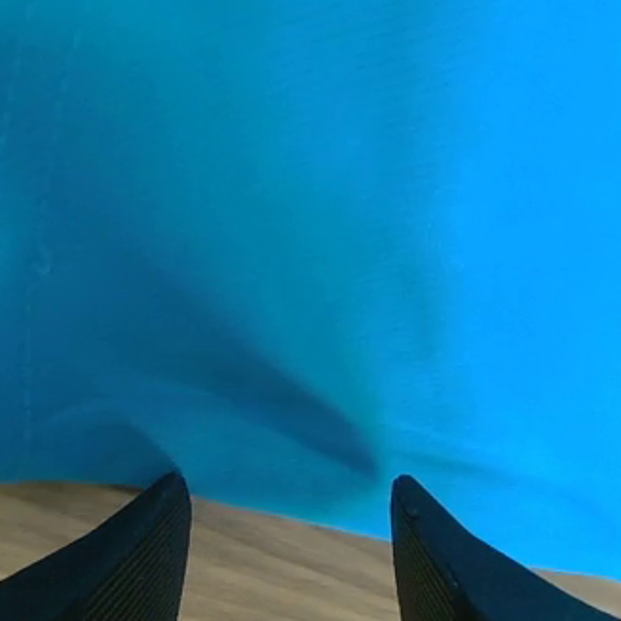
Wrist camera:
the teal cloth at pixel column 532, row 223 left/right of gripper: right
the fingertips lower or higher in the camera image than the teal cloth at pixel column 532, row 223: lower
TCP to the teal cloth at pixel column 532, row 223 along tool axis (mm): 33
